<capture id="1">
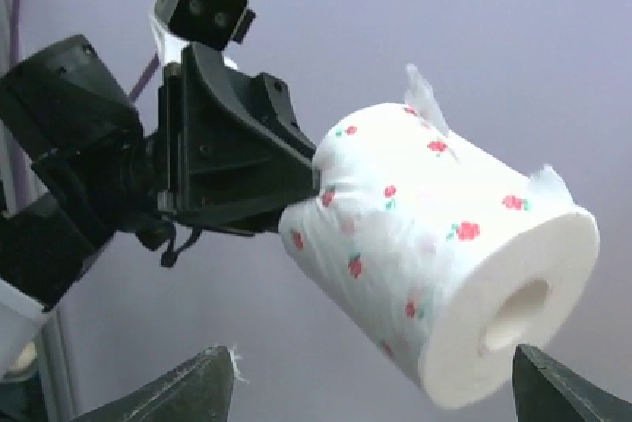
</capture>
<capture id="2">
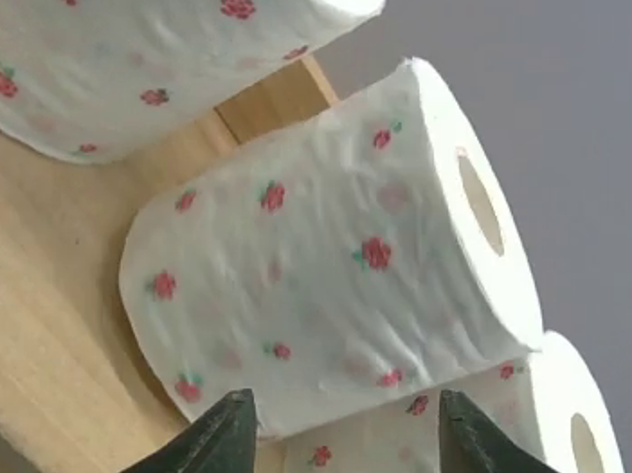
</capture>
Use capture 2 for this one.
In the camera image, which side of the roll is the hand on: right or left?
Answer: right
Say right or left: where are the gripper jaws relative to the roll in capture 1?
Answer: left
